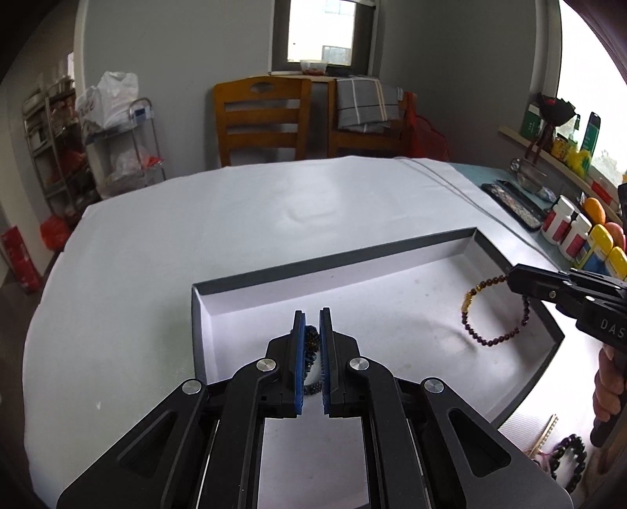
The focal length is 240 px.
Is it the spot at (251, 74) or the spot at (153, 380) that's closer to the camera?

The spot at (153, 380).

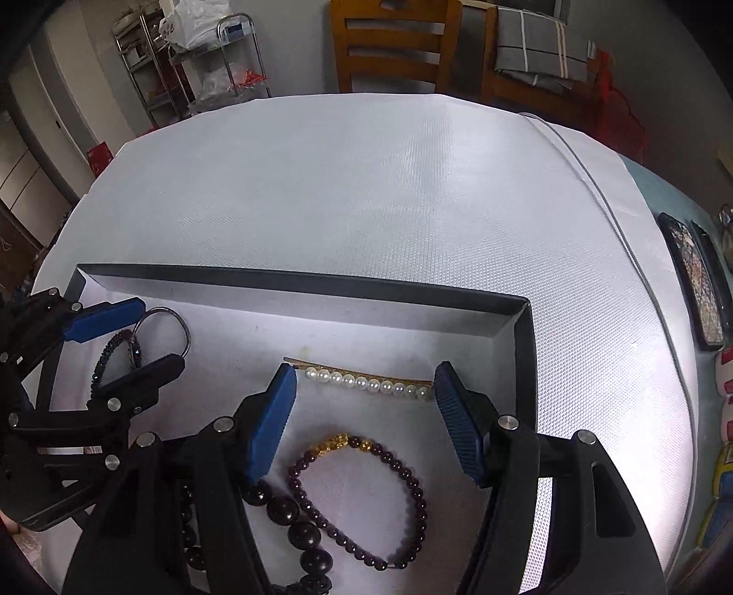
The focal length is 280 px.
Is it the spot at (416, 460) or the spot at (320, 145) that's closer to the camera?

The spot at (416, 460).

